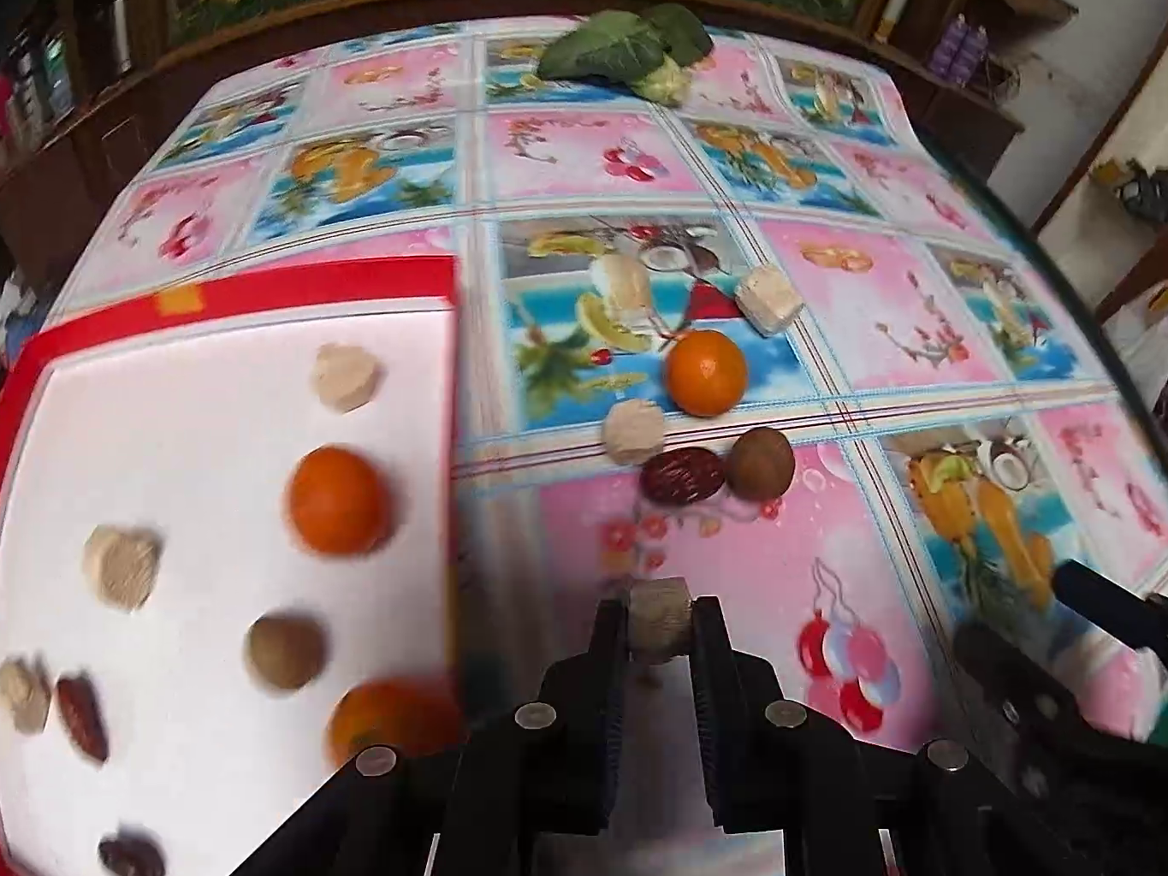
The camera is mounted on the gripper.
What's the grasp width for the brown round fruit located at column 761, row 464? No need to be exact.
Probably around 2 centimeters.
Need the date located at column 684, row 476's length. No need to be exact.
I make the date located at column 684, row 476 about 3 centimeters.
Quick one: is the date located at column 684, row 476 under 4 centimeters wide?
Yes.
